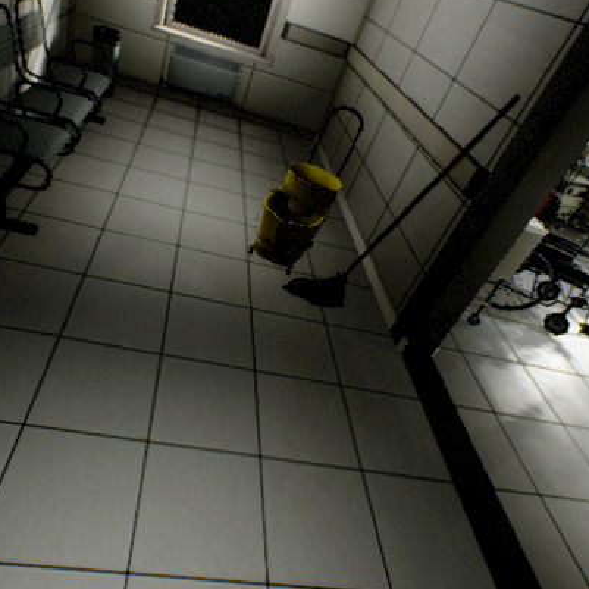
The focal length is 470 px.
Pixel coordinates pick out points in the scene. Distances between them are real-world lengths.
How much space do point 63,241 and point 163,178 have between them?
127cm

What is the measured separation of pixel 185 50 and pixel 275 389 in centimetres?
419

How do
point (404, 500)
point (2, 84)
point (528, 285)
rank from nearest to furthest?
point (404, 500)
point (2, 84)
point (528, 285)

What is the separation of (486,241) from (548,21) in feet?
3.73

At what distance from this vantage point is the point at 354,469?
7.53ft

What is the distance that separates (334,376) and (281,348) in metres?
0.33

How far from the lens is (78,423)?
1.93m

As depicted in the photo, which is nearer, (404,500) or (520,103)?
(404,500)

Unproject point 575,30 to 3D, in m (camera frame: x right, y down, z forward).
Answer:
(1.29, -1.24, 2.23)

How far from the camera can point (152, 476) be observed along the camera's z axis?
189 centimetres

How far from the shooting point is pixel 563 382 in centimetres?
353

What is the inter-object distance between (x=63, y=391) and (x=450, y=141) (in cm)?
257

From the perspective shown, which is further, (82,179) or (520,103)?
(82,179)

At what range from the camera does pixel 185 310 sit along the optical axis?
2685 millimetres

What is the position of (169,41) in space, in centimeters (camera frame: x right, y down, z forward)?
(-140, -281, 492)

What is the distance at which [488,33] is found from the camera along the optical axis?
2861mm

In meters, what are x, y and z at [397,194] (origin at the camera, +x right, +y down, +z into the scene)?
(0.75, -0.76, 3.56)

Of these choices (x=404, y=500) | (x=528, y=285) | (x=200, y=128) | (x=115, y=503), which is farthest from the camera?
(x=200, y=128)

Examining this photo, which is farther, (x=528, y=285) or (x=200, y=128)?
(x=200, y=128)

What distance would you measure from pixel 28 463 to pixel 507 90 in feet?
9.56

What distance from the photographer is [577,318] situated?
4.44m

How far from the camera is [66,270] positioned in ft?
8.45

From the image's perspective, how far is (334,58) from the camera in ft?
17.3
